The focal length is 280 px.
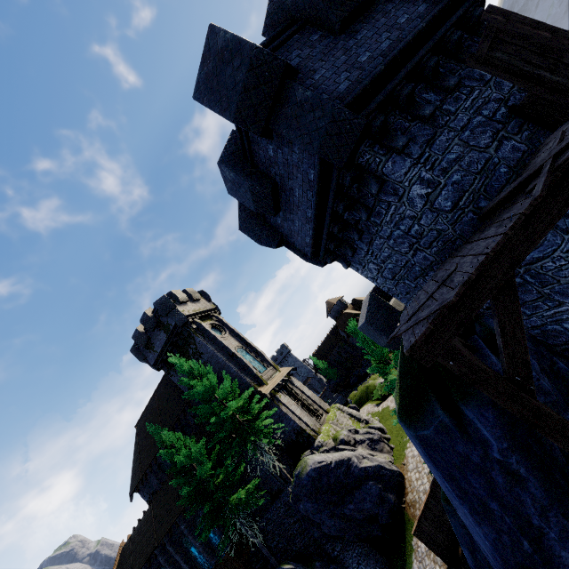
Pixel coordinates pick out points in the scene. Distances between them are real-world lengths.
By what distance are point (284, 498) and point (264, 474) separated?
2277mm

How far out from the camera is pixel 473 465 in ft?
17.5

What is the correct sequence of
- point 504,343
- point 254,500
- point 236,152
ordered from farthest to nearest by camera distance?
point 254,500 → point 236,152 → point 504,343

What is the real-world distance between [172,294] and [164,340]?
16.0ft

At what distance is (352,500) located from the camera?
18547 mm

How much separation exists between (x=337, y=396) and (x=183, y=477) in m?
41.9

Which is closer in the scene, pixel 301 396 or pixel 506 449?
pixel 506 449

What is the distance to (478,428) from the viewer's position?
5.14 m

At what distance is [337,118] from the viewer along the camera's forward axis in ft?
17.2

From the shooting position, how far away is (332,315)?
218ft

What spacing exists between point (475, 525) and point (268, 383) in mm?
22860

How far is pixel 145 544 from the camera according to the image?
28766 millimetres

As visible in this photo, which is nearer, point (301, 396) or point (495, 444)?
point (495, 444)

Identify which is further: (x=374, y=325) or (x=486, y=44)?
(x=374, y=325)

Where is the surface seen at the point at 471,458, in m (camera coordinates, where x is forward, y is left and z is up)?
(5.33, -3.51, -3.26)

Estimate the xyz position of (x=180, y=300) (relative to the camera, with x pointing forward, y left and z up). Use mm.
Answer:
(30078, 11044, -1645)

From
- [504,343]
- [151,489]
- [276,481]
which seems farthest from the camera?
[151,489]

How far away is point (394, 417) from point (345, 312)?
34.5 meters

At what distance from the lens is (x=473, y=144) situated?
17.9 feet

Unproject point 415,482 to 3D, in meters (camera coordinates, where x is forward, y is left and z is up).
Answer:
(19.14, -8.82, -13.31)

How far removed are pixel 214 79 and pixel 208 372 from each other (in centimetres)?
1967

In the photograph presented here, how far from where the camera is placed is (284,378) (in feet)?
95.1

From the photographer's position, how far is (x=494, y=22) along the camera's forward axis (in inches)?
165
